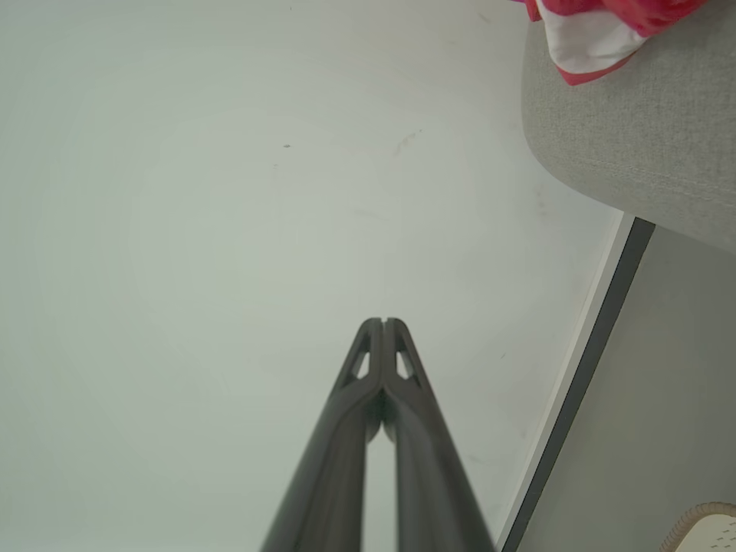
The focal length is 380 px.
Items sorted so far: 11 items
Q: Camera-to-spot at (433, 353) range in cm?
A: about 67 cm
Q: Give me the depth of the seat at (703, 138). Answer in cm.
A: about 17 cm
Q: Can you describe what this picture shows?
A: A dark gripper points at a large, pale, slightly marked surface, with a grey upholstered piece holding red and white fabric at the upper right and a dark strip beside a grey area at the right.
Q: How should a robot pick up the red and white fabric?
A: Pinch a loose fold of the fabric gently and lift it slowly so it doesn't snag.
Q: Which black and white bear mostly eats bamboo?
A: The giant panda
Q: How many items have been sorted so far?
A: So far, 11 items have been sorted.
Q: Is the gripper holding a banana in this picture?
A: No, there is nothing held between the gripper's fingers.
